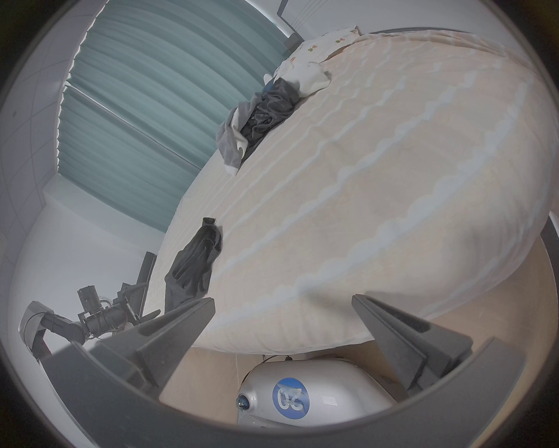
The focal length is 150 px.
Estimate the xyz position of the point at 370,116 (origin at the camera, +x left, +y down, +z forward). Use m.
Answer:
(-0.122, -0.144, 0.156)

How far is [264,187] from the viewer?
0.27m

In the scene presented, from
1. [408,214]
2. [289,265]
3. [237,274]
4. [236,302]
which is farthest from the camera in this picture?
[237,274]

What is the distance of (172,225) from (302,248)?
137.6cm

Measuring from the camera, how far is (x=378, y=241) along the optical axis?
10.2cm

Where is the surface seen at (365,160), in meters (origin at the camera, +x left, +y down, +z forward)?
(-0.091, -0.067, 0.139)

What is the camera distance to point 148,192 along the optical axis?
177.2 cm

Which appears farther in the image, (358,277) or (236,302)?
(236,302)

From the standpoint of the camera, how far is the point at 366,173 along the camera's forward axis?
132mm

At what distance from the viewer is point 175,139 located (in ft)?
4.52

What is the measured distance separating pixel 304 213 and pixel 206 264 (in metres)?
0.23

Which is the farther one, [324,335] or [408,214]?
[324,335]

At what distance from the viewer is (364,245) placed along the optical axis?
10.9 cm

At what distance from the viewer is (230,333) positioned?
7.03 inches

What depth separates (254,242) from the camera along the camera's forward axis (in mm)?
212

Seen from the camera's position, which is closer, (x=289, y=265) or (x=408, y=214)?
(x=408, y=214)

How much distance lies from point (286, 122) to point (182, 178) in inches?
77.57

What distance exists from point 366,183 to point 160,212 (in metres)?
2.83

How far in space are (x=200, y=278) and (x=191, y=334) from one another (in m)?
0.23

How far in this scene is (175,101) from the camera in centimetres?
107.1

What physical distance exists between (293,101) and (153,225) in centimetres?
300.8

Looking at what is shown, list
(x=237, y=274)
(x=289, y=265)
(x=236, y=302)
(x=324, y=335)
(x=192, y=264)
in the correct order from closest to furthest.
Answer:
(x=324, y=335), (x=289, y=265), (x=236, y=302), (x=237, y=274), (x=192, y=264)

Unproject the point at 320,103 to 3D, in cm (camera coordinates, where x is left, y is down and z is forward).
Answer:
(-9.1, -26.6, 27.3)
